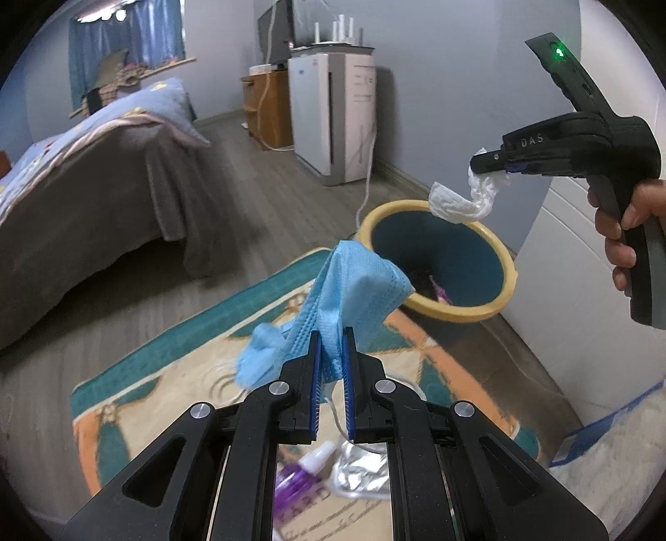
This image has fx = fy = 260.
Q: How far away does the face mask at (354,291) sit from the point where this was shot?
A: About 4.3 in
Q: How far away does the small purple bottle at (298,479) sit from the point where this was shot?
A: About 6.8 in
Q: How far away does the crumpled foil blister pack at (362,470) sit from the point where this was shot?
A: About 7.3 in
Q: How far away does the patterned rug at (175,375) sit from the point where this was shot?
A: About 10.0 in
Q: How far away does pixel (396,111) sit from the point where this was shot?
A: About 33.2 in
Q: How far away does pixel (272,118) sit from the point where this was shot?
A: About 50.3 in
